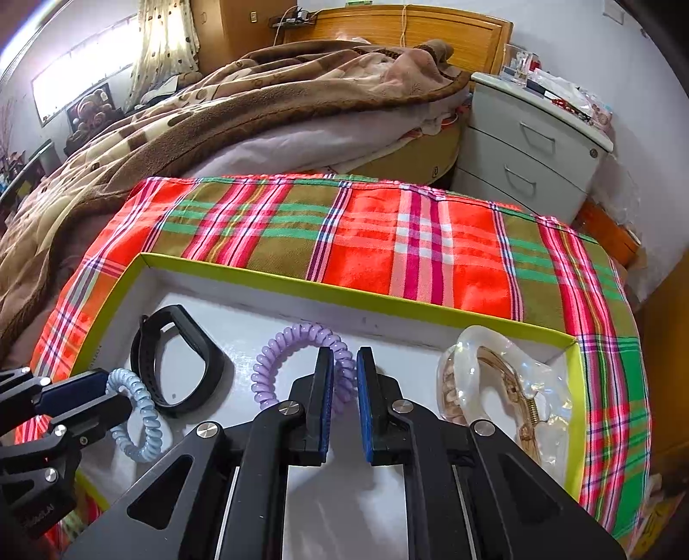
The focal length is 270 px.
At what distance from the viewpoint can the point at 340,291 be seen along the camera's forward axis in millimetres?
121

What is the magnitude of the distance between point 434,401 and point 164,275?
18.2cm

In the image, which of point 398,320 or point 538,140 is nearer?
point 398,320

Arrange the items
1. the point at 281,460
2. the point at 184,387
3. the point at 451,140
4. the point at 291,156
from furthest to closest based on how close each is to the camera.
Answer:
the point at 451,140 > the point at 291,156 > the point at 184,387 > the point at 281,460

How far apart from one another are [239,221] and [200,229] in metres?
0.036

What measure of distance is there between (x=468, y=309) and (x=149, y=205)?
1.008ft

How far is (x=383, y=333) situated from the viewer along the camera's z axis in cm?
13.3

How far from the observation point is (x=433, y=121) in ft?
1.803

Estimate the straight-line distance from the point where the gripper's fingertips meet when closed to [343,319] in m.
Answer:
0.022

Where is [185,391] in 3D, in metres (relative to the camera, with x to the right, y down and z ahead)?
(-0.087, 0.057, 0.120)

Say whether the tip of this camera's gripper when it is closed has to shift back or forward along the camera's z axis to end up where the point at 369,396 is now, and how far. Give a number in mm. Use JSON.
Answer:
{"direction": "back", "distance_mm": 46}

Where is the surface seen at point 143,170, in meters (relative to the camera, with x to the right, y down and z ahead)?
(-0.321, -0.190, 0.304)

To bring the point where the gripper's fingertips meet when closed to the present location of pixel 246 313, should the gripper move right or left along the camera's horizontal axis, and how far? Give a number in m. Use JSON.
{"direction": "left", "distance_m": 0.058}

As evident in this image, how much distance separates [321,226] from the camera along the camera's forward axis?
183 millimetres

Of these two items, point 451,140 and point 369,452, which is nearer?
point 369,452

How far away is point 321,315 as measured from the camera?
135mm

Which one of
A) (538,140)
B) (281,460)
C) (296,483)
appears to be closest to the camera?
(281,460)

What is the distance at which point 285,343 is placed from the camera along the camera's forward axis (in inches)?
5.23

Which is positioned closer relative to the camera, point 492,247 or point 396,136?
point 492,247

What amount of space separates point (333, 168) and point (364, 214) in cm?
32.1

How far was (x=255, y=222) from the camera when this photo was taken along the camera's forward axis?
0.631 ft

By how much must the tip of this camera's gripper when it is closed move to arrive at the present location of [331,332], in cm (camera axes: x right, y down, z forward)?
(-0.7, -1.4, 0.8)

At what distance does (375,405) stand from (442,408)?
0.054 m

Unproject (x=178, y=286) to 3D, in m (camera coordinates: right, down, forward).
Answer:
(-0.110, -0.002, 0.155)

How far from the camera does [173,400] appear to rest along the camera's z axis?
11.7 centimetres

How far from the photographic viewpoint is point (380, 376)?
0.097m

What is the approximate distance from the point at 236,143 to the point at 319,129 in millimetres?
140
